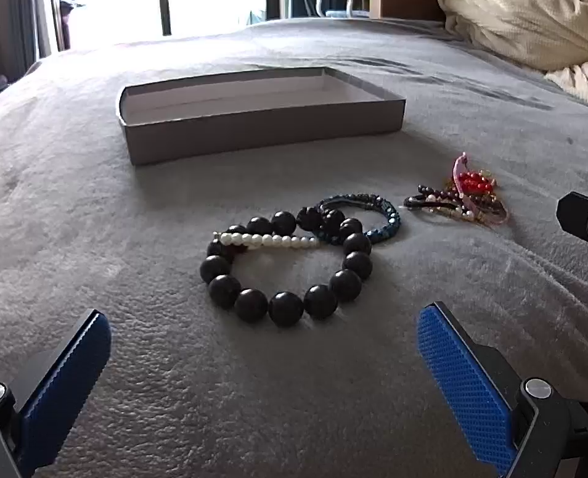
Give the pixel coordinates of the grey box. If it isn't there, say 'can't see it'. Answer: [265, 118]
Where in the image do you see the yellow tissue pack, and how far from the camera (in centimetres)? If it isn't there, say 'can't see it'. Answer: can't see it
